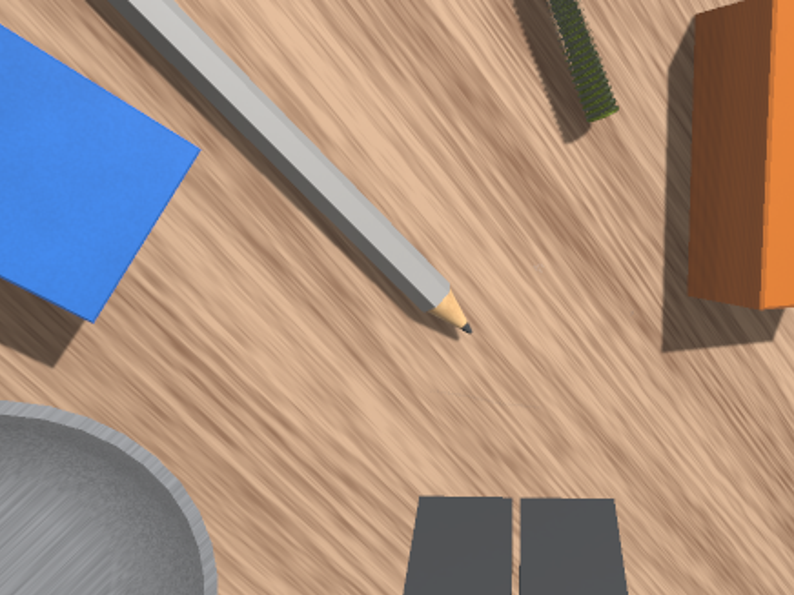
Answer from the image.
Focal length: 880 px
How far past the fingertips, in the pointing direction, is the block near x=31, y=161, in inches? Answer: about 3.4 in
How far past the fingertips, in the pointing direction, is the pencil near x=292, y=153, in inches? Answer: about 4.9 in
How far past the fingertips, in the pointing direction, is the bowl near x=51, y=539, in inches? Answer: about 3.1 in
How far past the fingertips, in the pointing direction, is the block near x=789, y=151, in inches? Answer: about 6.2 in
